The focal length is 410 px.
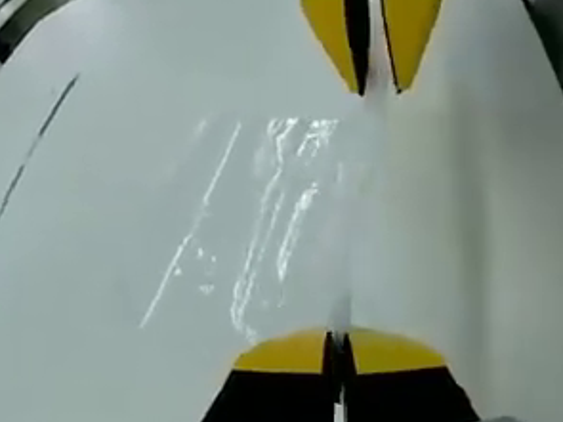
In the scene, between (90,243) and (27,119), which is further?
(27,119)

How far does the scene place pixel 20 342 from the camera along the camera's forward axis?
0.289 m

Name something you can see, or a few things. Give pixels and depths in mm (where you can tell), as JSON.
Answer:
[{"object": "clear resealable bag", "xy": [281, 197]}, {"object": "white table", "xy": [90, 312], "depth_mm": 273}]

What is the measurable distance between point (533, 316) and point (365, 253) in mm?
93

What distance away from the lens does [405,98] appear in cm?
25.3

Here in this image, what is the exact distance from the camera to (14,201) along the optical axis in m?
0.417

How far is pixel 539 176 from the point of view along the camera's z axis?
0.186 metres

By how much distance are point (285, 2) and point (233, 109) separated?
6.23 inches

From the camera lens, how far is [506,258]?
175mm

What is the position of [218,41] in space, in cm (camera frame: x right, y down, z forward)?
(-7.0, -17.6, 39.7)

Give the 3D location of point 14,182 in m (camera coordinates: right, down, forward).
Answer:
(-0.352, -0.020, 0.446)

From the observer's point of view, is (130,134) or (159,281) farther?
(130,134)

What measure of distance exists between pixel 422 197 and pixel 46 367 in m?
0.300

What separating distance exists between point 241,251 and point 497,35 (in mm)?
237

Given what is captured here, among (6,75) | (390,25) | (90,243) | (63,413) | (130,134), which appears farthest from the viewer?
(6,75)

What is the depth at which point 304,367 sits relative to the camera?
91 mm

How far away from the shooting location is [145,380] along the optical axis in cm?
22.5

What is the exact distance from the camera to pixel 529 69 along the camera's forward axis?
22.0cm
